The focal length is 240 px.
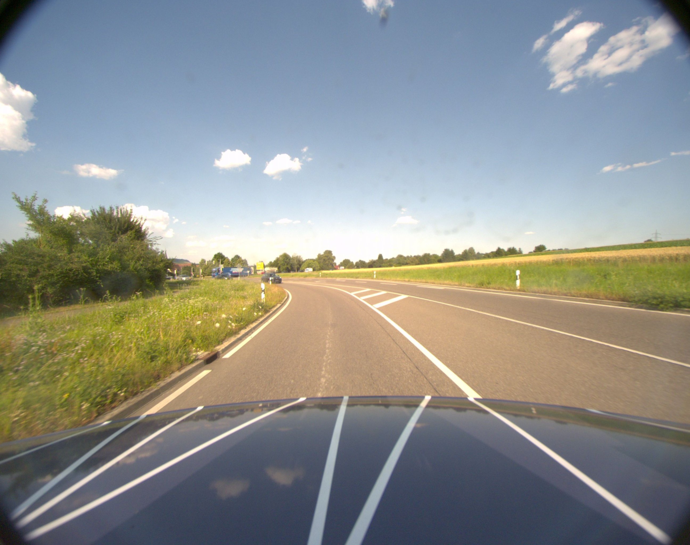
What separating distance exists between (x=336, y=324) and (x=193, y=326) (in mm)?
3923

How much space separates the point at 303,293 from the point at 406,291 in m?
8.12

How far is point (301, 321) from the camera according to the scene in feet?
27.3

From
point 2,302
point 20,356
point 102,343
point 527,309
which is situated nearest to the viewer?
point 20,356

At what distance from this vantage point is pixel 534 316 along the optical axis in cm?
732

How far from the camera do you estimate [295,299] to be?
15.3 m

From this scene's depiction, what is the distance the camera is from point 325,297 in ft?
51.0

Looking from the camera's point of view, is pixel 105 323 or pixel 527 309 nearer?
pixel 105 323

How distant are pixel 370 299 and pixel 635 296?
9.46 meters

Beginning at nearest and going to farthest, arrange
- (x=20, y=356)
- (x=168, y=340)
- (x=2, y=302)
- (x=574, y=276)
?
1. (x=20, y=356)
2. (x=168, y=340)
3. (x=2, y=302)
4. (x=574, y=276)

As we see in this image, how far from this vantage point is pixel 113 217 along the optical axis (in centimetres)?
2544

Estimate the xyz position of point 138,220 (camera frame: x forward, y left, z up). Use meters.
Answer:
(27.99, 24.02, 6.36)

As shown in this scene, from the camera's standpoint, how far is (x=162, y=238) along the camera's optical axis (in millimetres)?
20373

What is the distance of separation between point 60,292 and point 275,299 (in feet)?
29.6

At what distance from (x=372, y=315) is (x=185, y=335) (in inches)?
221

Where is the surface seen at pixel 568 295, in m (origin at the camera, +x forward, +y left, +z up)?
(9.48, -8.69, -0.78)

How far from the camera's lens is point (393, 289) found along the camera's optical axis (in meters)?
18.1

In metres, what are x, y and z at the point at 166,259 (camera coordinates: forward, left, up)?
(28.98, 21.51, 1.87)

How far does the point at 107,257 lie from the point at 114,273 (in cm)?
90

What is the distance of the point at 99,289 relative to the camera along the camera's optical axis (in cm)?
1283

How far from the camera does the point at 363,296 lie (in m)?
15.0

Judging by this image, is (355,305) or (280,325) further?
(355,305)

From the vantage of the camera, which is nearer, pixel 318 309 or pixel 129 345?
pixel 129 345
